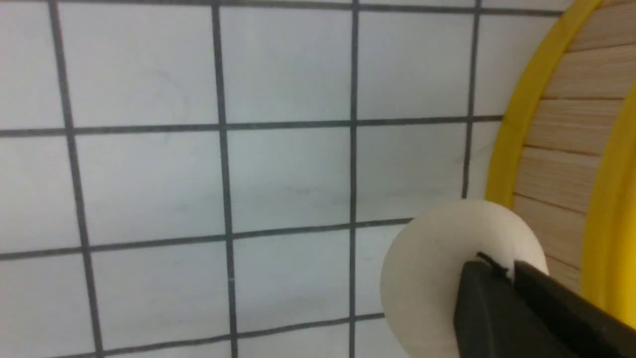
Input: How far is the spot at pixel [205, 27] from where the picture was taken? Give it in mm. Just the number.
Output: 143
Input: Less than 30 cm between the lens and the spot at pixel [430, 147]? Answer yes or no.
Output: yes
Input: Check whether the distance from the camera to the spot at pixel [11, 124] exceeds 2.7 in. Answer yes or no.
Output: yes
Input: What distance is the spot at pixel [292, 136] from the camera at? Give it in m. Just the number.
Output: 0.159
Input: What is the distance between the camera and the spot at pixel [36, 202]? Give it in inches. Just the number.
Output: 5.6
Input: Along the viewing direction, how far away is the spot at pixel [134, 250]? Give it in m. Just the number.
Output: 0.154
